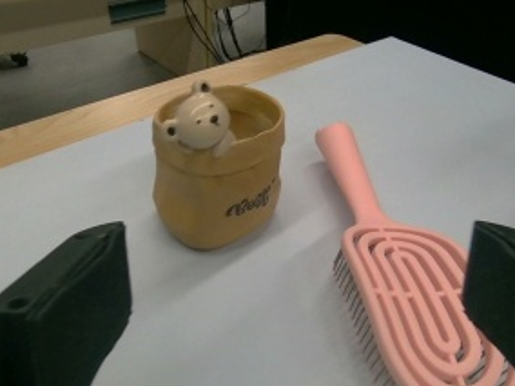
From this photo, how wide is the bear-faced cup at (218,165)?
About 74 mm.
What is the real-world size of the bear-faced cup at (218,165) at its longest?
It measures roughly 103 mm.
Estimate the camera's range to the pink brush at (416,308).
192 mm or so.
